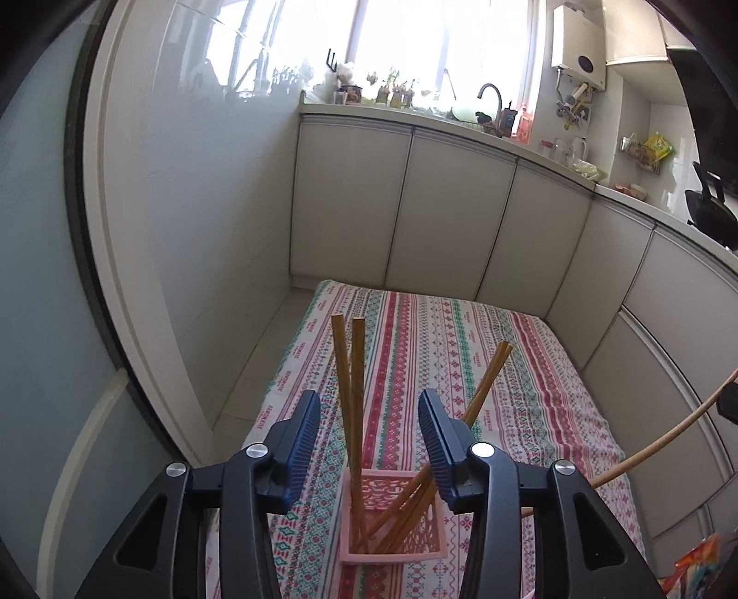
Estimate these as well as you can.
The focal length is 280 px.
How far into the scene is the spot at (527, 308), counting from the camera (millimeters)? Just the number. 1195
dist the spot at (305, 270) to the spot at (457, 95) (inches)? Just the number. 48.2
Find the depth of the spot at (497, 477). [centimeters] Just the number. 6.4
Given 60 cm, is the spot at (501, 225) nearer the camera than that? no
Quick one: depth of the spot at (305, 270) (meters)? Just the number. 1.166
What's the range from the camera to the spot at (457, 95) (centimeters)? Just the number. 108.8
